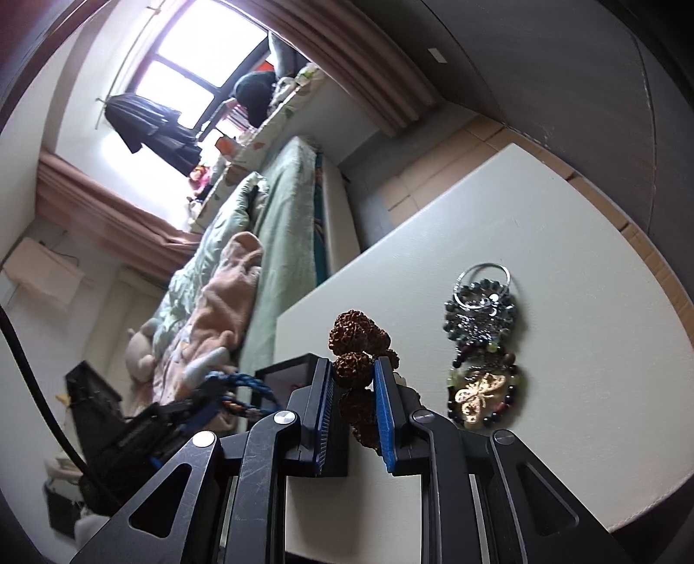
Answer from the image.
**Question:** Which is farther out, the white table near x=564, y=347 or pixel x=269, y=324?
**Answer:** pixel x=269, y=324

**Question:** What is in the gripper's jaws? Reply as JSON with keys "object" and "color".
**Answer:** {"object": "string of rough, textured beads", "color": "brown"}

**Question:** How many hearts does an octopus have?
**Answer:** An octopus has three hearts.

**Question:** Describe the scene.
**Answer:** The view is tilted and shows a bedroom with a white table in front, where beaded jewelry lies near a dark box. Behind it is a bed with pale green bedding and a pinkish blanket, next to a bright window with brownish-pink curtains. Dark clothing hangs by the window.

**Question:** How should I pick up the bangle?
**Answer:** Grip its thin rim gently and lift slowly so it doesn't snag the beaded jewelry beside it.

